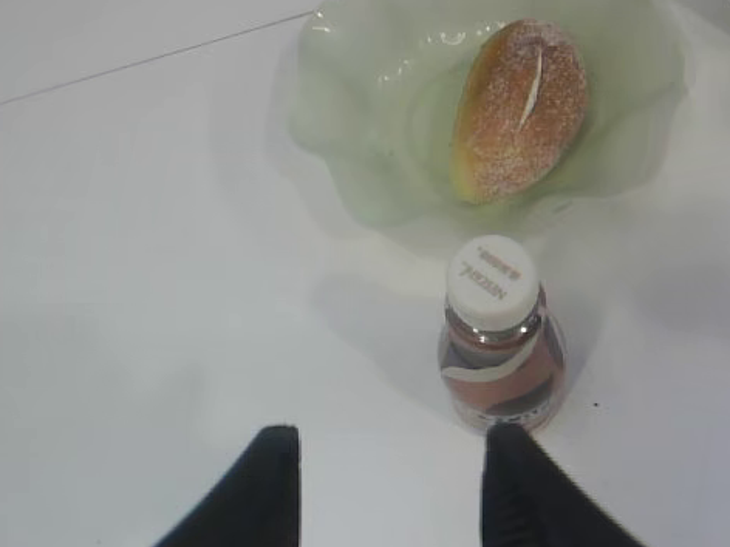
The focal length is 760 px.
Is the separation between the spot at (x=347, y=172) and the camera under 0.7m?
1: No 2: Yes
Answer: 2: Yes
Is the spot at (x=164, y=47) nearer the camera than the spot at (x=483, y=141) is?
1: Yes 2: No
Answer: 2: No
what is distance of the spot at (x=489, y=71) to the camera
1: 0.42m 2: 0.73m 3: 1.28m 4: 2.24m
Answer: 1: 0.42m
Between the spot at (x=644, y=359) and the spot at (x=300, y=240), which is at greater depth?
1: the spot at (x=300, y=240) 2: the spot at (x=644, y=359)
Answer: 1: the spot at (x=300, y=240)
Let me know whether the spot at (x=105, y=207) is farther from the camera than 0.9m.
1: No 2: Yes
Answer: 1: No
